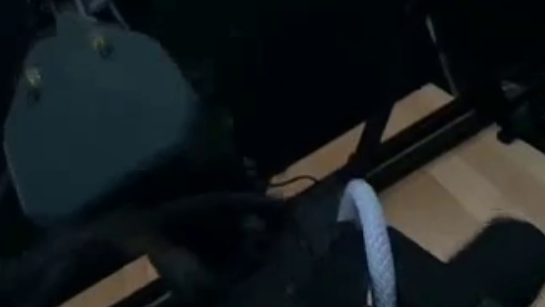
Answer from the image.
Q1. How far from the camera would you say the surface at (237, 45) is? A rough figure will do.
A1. From where the picture was taken, the surface at (237, 45) is about 1368 millimetres away.

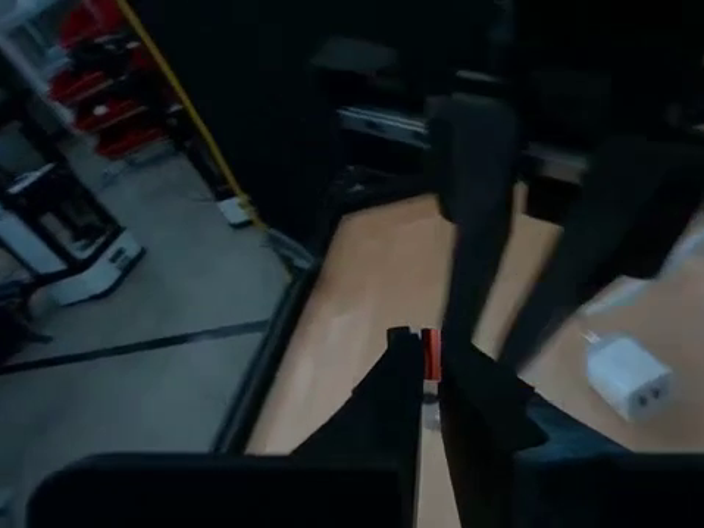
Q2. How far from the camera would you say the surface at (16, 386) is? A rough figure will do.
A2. From where the picture was taken, the surface at (16, 386) is about 2649 millimetres away.

